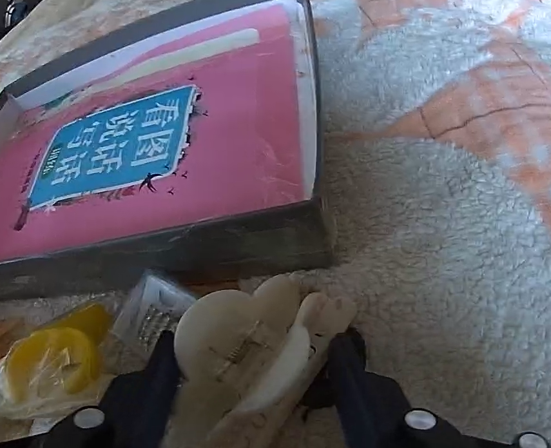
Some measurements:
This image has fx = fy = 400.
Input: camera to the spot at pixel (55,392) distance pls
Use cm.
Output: About 10.5 cm from the camera.
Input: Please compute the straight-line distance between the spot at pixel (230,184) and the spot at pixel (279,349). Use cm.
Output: Around 10.3 cm, point to point.
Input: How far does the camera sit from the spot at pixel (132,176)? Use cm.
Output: I'd estimate 21.4 cm.
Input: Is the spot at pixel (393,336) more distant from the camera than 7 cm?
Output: yes
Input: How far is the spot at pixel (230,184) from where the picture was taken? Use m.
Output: The camera is 0.187 m from the spot at pixel (230,184).
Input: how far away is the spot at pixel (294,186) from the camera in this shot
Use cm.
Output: It's 17.7 cm away.
